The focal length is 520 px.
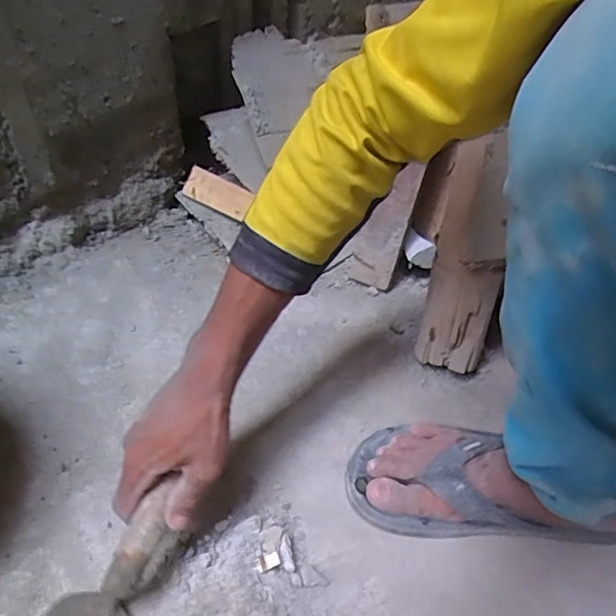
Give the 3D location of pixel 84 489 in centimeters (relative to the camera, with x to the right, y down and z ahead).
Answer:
(-22.2, 18.0, 50.5)

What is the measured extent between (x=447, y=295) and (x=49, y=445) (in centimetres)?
44.7

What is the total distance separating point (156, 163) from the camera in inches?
30.02

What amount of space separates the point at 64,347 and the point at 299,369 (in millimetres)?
288

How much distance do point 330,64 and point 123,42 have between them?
1.098ft

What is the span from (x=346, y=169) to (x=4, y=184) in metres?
0.487

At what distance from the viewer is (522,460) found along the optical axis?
418 mm

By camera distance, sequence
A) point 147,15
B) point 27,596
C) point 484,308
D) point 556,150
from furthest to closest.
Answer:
point 147,15, point 484,308, point 27,596, point 556,150

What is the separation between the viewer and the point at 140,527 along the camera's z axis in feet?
1.317

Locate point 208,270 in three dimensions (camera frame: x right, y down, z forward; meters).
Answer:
(-0.143, -0.053, 0.742)

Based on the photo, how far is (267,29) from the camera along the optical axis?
79.9 centimetres

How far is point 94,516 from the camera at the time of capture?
487mm

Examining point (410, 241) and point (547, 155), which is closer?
point (547, 155)

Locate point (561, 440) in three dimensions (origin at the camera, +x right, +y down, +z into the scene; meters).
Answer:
(0.180, 0.095, 0.379)

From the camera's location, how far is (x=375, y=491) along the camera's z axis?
0.497 meters

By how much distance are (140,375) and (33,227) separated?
0.263 meters

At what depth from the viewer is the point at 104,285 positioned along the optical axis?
2.314ft

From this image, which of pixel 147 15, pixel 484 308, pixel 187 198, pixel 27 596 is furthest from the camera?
pixel 187 198

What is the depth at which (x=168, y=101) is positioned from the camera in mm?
738

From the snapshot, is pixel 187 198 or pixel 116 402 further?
pixel 187 198

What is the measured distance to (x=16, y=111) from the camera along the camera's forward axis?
0.595 m

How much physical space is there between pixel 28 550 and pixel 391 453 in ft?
1.154

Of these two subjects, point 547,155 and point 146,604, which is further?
point 146,604
